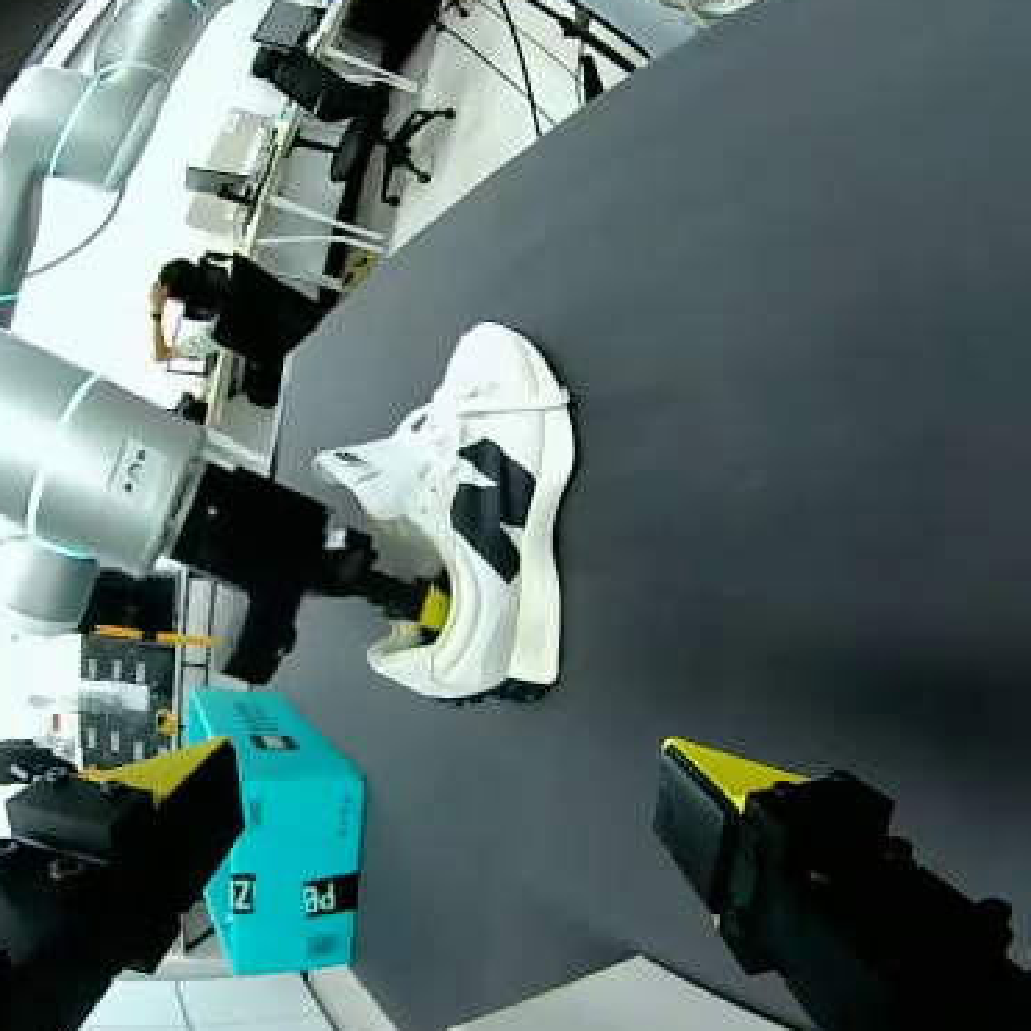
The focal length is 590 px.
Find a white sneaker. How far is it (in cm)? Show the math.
Position in the image: (471, 473)
Edge pixels: (434, 394), (484, 692)
Span in pixels = sqrt((484 - 434)^2 + (692 - 394)^2) = 302 px
True span ≈ 21.5 cm
Depth = focal length * true span / span in pixels = 590 * 21.5 / 302 = 42.0 cm
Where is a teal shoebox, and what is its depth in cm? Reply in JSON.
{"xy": [279, 896], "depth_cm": 55.9}
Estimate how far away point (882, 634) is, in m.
0.212
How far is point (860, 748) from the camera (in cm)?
21.0
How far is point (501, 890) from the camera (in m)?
0.403
